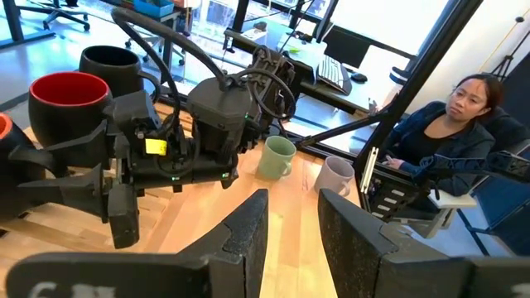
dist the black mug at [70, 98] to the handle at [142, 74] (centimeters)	13
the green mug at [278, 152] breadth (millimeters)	79
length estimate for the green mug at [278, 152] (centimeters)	12
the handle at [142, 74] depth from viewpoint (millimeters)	482
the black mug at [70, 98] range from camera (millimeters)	395
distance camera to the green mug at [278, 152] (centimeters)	78
